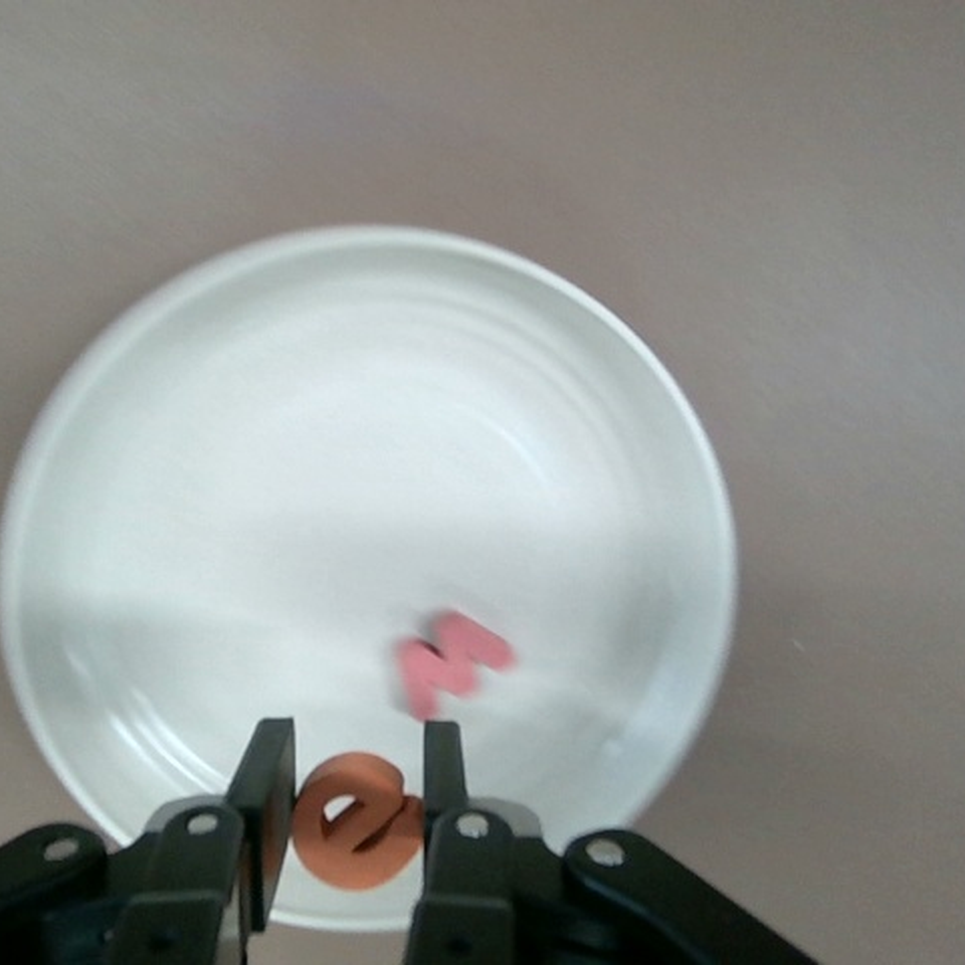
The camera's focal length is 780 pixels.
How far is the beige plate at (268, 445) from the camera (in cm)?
20.8
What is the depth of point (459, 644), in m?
0.23
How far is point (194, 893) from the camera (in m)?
0.10
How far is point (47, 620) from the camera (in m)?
0.21
